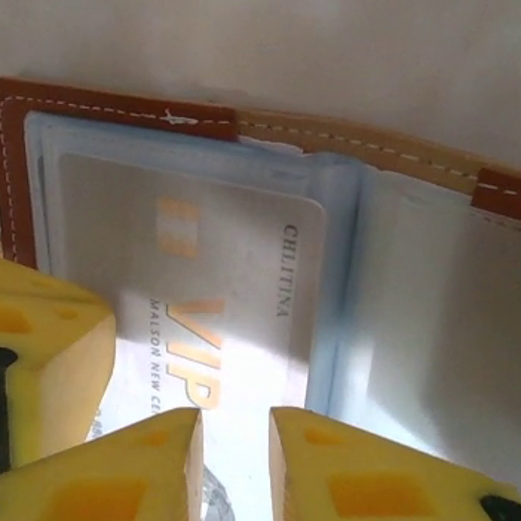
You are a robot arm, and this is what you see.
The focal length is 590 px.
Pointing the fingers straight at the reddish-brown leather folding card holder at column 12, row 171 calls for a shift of 5 centimetres left and 2 centimetres up.
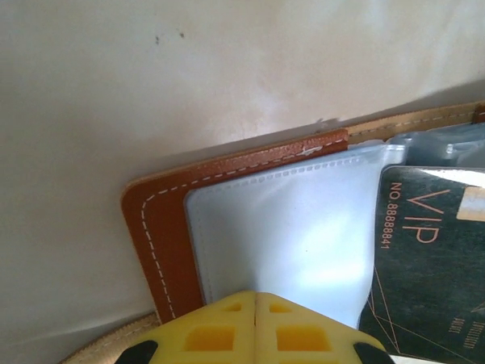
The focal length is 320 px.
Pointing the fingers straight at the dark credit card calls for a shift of 6 centimetres right and 0 centimetres up.
